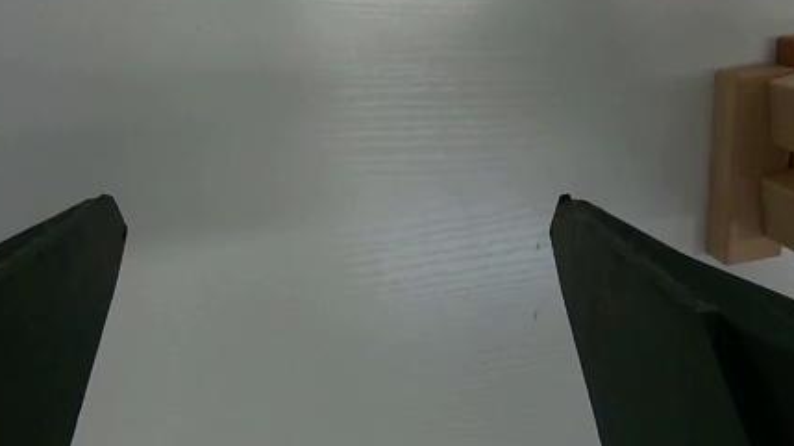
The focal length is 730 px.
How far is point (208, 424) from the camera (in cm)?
30.9
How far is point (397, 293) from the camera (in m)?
0.313
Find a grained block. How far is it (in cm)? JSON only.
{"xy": [748, 154], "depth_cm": 31.8}
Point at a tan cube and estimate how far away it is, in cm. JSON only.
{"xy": [785, 187], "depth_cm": 30.8}
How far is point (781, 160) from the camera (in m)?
0.320
